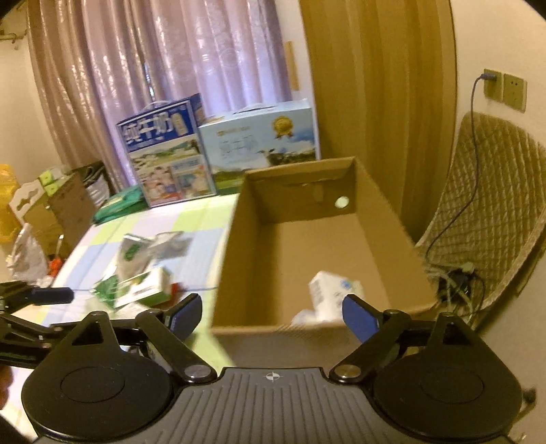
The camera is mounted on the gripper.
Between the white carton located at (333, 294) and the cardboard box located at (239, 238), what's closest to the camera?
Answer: the white carton
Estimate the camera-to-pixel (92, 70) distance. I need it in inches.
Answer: 42 inches
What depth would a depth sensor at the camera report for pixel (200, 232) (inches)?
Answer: 22 inches
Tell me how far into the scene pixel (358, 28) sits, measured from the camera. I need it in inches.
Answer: 19 inches
